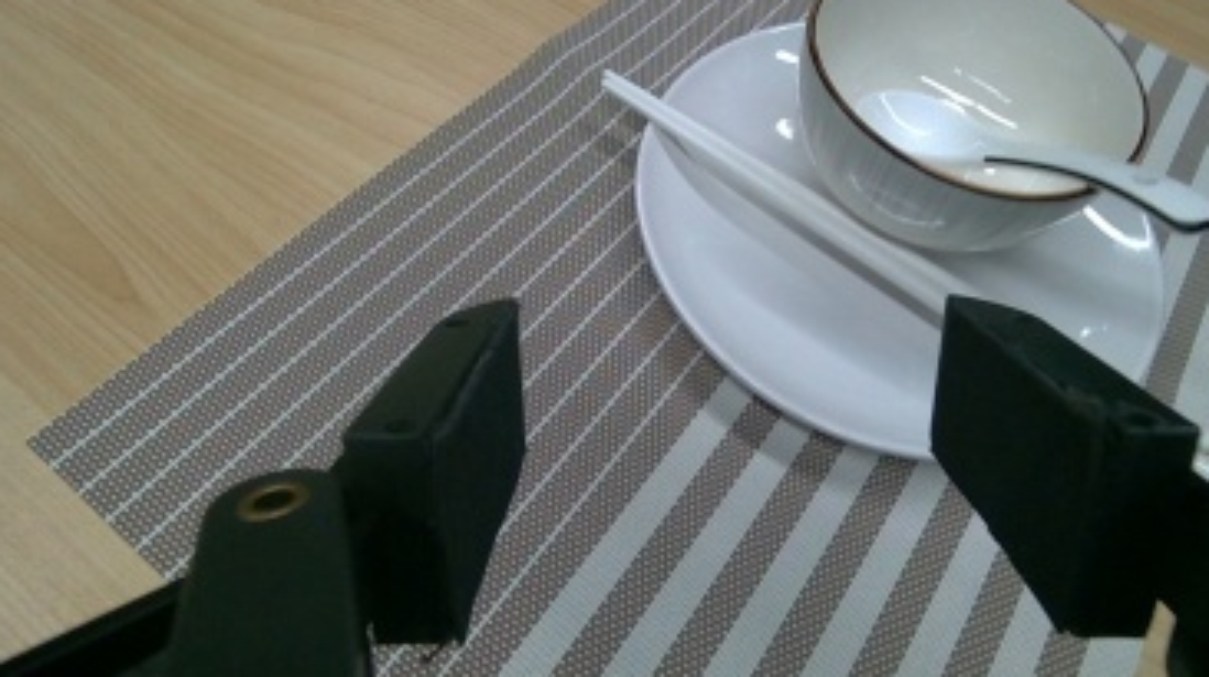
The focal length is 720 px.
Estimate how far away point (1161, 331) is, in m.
0.277
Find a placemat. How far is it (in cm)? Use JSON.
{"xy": [731, 553], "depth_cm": 21.7}
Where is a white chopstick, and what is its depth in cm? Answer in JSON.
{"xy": [754, 179], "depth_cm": 26.5}
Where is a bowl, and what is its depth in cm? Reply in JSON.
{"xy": [936, 24], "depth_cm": 27.7}
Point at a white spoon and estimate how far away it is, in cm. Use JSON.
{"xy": [919, 123], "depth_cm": 27.5}
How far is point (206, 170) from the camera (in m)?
0.265
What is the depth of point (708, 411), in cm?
24.0
